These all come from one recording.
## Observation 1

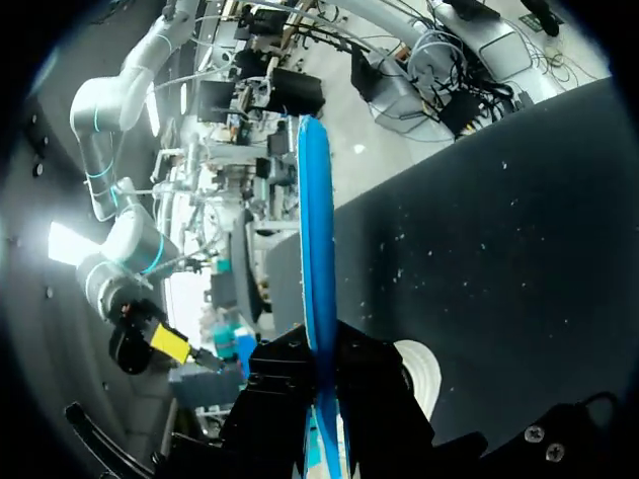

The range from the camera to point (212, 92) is 148 centimetres.
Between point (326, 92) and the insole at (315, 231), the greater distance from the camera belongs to point (326, 92).
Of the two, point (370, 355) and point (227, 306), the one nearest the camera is point (370, 355).
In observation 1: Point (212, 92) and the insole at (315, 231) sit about 222 centimetres from each other.
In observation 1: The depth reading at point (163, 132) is 352 centimetres.
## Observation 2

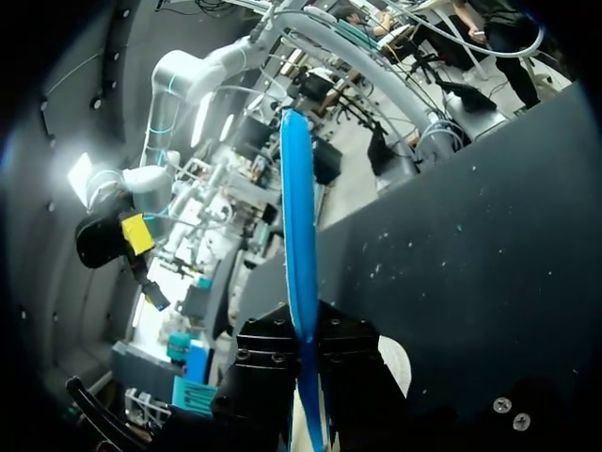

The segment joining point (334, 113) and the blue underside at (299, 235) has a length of 444 centimetres.
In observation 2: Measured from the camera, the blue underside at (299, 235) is 8 centimetres away.
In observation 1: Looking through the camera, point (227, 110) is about 172 centimetres away.
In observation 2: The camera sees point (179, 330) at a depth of 389 centimetres.
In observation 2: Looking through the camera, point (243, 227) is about 399 centimetres away.
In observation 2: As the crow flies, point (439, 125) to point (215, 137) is 554 centimetres.
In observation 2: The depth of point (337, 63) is 254 centimetres.
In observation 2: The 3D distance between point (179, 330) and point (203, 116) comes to 507 centimetres.
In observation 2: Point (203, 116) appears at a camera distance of 316 centimetres.
